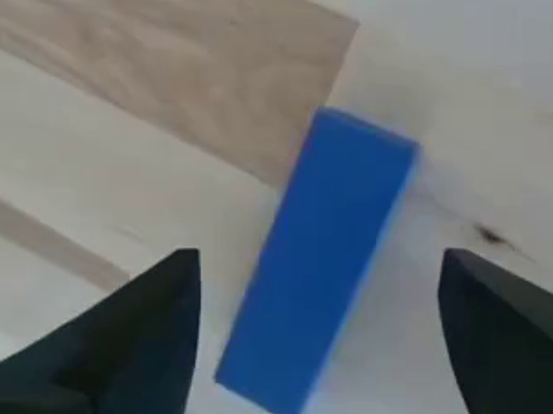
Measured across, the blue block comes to 2.3 centimeters.
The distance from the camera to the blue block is 13.0 centimeters.
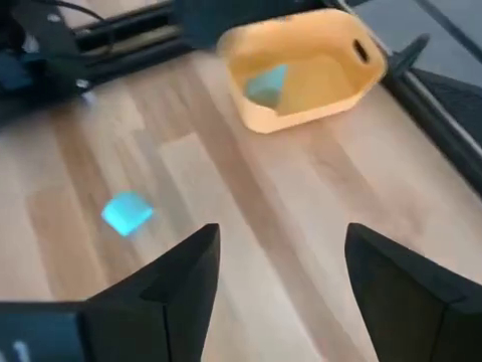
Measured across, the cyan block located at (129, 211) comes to 3.6 centimeters.
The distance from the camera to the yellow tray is 37.6 centimeters.
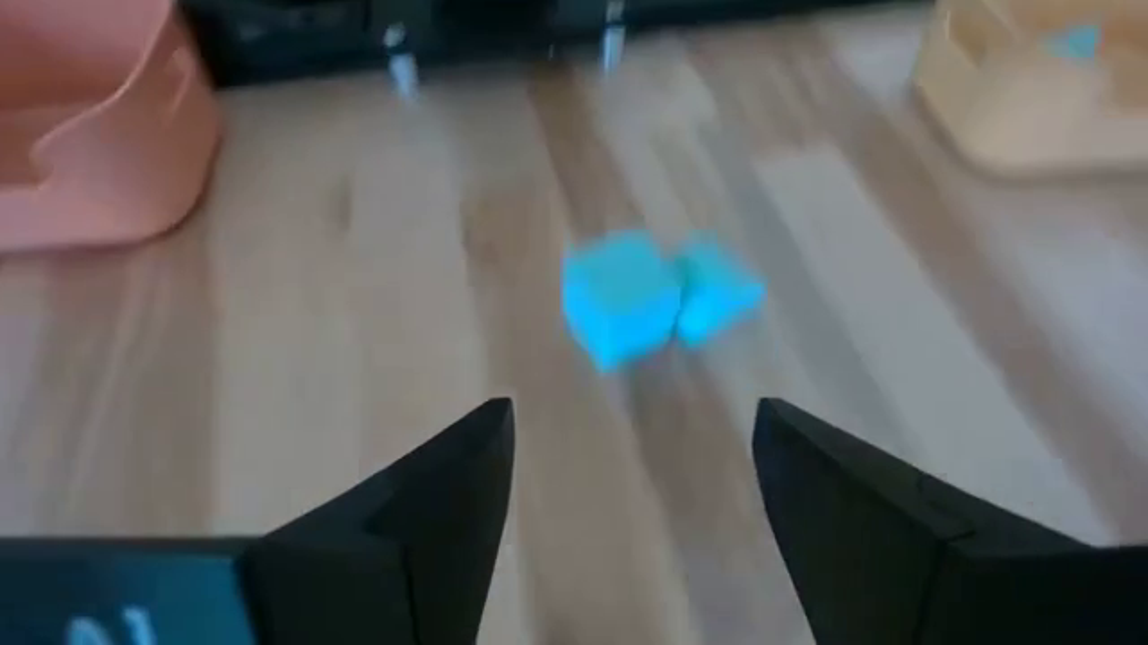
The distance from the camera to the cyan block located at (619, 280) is 19.1 centimeters.
